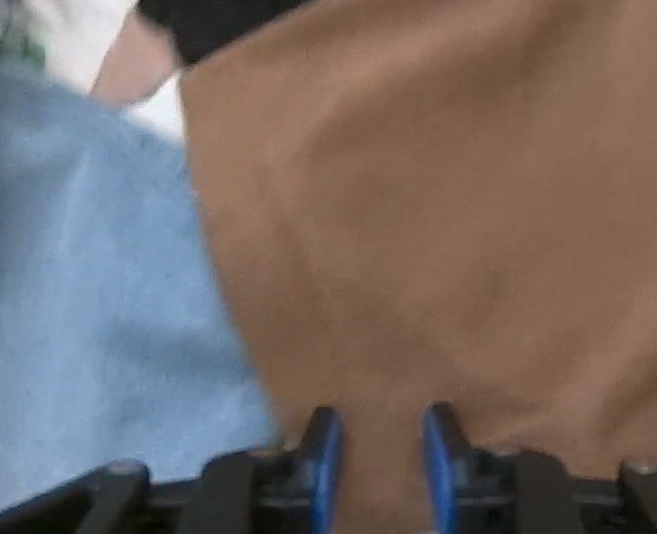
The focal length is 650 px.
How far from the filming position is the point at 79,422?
16.2 cm

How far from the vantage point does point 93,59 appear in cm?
24.7

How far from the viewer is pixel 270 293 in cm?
15.6

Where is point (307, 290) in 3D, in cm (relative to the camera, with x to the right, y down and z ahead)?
(-0.5, 0.6, 15.6)

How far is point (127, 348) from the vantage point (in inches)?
6.51

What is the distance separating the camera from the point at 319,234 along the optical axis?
161 mm

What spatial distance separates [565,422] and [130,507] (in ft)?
0.345

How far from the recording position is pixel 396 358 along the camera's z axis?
153mm

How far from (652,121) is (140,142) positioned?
0.171 m

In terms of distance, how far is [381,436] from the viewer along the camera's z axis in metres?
0.148

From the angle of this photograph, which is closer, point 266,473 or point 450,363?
point 266,473

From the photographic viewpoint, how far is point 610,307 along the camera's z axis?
0.164 meters

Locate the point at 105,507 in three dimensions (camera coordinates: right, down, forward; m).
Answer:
(-0.031, 0.033, 0.081)

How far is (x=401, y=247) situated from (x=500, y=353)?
0.121 feet

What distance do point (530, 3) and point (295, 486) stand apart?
178 millimetres

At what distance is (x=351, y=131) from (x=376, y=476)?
9.3 cm

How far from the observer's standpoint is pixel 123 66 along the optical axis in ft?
0.794

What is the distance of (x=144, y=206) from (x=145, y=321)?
0.122 ft

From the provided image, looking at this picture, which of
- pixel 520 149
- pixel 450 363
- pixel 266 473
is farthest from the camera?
pixel 520 149

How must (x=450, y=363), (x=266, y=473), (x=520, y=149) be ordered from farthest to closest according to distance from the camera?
(x=520, y=149)
(x=450, y=363)
(x=266, y=473)

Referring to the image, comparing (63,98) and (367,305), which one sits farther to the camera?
(63,98)

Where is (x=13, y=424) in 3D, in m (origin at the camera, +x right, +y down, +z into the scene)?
(-0.089, 0.043, 0.160)
